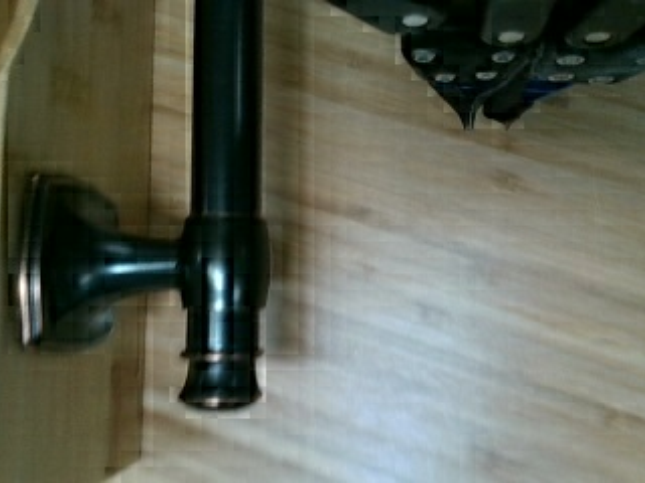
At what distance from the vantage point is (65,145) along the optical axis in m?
0.20

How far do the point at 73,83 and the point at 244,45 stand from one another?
2.28 inches

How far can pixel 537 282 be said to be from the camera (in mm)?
233

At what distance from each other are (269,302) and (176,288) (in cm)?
6.1

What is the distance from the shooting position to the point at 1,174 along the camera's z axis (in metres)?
0.17

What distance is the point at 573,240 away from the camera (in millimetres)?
232

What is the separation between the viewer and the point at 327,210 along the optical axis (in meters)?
0.25

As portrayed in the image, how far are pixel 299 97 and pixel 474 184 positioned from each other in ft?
0.26

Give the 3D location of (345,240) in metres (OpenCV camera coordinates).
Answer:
(0.009, 0.000, 0.247)

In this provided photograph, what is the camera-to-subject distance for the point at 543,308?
23.2 cm

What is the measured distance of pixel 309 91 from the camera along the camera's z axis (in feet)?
0.84

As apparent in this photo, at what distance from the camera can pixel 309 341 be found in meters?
0.25

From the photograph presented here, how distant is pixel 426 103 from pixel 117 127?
0.12 meters

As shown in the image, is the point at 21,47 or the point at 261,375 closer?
the point at 21,47

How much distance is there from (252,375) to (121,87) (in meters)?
0.12

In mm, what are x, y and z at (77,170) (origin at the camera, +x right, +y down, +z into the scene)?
(-79, -23, 209)

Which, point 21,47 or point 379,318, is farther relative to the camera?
point 379,318

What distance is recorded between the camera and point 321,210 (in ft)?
0.82

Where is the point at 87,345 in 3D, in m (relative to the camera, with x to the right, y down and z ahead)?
(-0.075, 0.033, 0.207)

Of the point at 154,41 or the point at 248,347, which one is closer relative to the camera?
the point at 248,347

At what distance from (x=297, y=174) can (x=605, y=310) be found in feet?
0.43
